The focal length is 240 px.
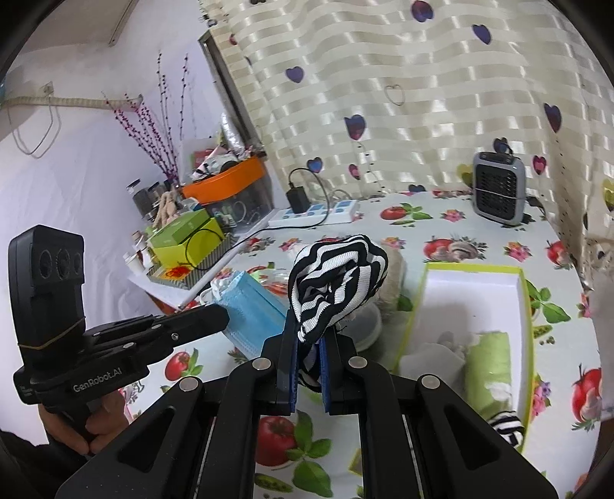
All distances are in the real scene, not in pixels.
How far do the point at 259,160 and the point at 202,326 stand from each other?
2.305ft

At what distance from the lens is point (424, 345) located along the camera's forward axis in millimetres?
194

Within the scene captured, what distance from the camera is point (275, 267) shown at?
504 mm

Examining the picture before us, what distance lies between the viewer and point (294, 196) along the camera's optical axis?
2.009 feet

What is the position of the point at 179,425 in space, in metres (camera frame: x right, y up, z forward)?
(-0.035, -0.046, 0.046)

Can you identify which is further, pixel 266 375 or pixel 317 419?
pixel 317 419

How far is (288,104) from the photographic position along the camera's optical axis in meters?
0.54

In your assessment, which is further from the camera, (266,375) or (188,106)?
(188,106)

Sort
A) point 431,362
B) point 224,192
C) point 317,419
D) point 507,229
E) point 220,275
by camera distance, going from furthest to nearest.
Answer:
point 224,192 → point 220,275 → point 507,229 → point 317,419 → point 431,362

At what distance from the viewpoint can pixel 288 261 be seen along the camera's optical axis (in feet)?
1.66

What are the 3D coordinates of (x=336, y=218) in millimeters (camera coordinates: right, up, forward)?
(76, 94, 565)

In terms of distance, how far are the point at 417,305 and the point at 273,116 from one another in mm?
599

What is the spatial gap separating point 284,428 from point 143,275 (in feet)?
3.05

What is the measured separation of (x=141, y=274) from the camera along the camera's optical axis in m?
0.87

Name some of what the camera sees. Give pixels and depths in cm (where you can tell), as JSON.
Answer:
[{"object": "box", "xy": [526, 338]}, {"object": "striped sock", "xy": [336, 282], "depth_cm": 10.4}]

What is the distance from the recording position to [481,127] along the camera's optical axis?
354mm

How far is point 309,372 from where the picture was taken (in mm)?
103
